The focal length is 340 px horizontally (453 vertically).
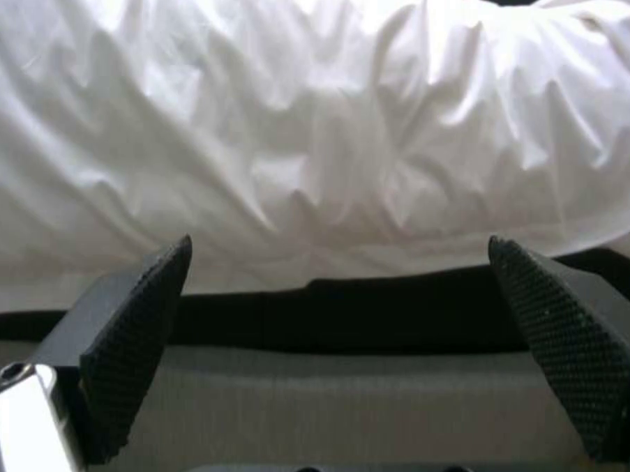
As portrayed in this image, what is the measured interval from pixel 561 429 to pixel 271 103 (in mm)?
635

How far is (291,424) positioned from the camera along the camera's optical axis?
48.7cm

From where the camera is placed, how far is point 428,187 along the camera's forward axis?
0.374m

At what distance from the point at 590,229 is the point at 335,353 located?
1.135ft

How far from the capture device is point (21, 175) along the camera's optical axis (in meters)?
0.310

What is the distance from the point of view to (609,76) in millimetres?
379

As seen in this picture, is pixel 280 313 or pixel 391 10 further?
pixel 280 313

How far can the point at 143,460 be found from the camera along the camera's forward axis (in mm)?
488

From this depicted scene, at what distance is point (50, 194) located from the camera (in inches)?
12.56

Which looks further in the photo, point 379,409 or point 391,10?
point 379,409

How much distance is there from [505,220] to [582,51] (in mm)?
166

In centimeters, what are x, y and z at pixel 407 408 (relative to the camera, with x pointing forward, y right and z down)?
(52.0, 14.3, 20.0)

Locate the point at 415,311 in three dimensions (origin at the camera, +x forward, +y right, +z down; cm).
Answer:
(48.4, 14.5, 8.1)

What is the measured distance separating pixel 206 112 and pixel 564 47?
40.0 centimetres

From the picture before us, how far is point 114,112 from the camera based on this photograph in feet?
1.024

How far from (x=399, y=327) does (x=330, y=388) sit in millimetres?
120

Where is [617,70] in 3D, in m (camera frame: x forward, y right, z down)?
(0.381, 0.341, -0.140)

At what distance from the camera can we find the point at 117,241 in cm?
34.3

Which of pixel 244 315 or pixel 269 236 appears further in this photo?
pixel 244 315

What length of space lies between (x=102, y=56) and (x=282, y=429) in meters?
0.407

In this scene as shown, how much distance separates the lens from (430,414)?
53.4cm
